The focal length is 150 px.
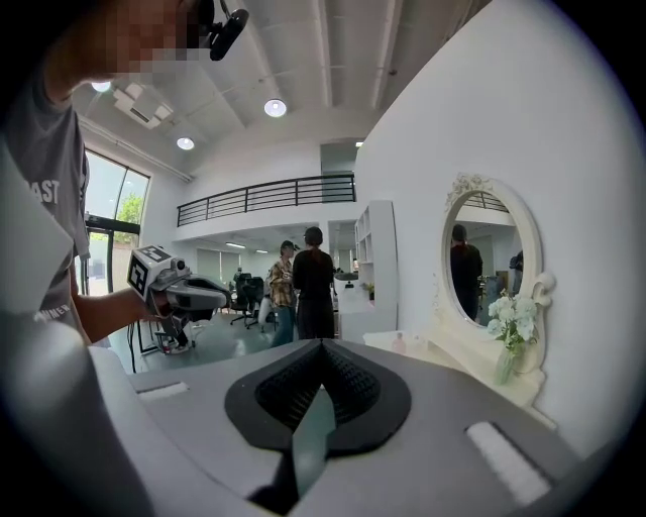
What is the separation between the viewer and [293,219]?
13.093 feet

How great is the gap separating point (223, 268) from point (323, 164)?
6033 mm

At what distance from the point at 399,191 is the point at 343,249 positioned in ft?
12.64

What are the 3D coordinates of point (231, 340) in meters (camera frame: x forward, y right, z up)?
(2.366, -1.701, -1.507)

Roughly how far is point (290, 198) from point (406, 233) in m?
3.67

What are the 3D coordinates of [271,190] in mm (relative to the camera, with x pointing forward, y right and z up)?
(4196, -1581, 2055)

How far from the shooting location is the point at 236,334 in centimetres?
263.7

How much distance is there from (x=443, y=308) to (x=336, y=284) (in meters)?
2.38

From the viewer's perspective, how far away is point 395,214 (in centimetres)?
147.8

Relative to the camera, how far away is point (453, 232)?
0.67 meters

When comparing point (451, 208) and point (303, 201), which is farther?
point (303, 201)

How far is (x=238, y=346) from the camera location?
215.9 centimetres

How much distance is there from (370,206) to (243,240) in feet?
16.72

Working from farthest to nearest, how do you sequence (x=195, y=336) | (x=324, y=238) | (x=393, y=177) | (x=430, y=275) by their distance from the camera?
(x=324, y=238)
(x=195, y=336)
(x=393, y=177)
(x=430, y=275)

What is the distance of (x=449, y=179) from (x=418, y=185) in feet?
1.18

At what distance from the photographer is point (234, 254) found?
20.828 feet

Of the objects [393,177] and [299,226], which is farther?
[299,226]

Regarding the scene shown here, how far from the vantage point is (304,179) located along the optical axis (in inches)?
162.00

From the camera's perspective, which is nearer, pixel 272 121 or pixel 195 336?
pixel 195 336

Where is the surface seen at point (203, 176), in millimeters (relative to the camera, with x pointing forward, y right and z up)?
(4454, -4553, 3135)

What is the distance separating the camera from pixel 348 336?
5.046 feet

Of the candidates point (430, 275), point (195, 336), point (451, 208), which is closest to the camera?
point (451, 208)

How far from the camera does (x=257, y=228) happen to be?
4.20 meters
